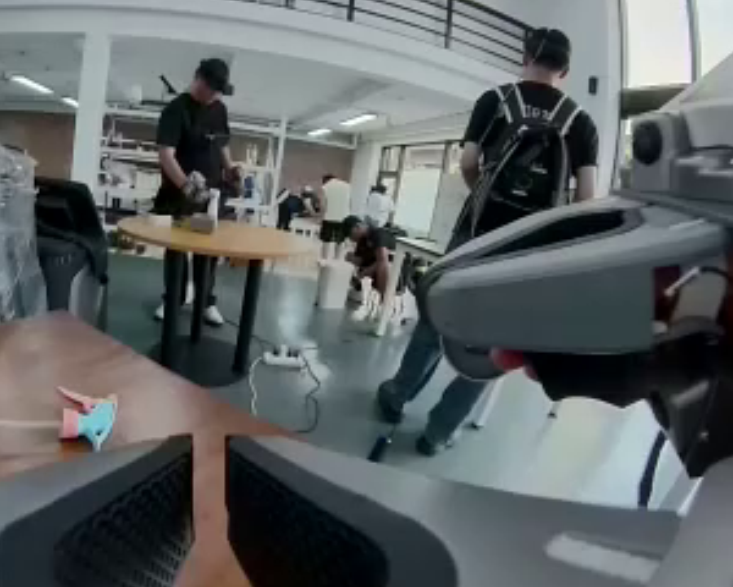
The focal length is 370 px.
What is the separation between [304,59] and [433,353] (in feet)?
10.031

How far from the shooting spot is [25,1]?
6.011 ft

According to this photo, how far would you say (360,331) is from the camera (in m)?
2.970

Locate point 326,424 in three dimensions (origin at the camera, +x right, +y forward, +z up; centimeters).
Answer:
(-16.1, 171.2, -60.6)

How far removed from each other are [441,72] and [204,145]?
10.691 feet

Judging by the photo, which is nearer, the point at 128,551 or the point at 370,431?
the point at 128,551

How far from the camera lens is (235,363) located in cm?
179.0

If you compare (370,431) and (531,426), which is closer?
(370,431)

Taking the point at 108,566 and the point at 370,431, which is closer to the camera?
the point at 108,566

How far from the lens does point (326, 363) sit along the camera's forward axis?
7.555 ft

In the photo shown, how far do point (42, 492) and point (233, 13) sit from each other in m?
4.000

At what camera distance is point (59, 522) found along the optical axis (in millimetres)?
47

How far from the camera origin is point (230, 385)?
5.622ft

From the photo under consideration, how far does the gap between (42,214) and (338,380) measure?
1748mm

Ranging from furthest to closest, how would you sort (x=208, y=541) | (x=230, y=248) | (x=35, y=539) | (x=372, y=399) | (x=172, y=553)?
(x=372, y=399) → (x=230, y=248) → (x=208, y=541) → (x=172, y=553) → (x=35, y=539)

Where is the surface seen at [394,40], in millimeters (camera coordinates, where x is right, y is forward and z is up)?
(482, 3603, 2627)

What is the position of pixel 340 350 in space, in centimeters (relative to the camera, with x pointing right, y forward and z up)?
(-16.1, 253.0, -38.4)

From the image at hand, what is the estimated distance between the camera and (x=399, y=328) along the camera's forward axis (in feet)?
10.554

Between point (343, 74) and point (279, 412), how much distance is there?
355.3 centimetres

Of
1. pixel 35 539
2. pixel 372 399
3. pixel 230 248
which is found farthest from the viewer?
pixel 372 399

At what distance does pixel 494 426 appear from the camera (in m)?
2.108

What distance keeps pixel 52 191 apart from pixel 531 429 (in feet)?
8.811

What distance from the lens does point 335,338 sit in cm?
269.0
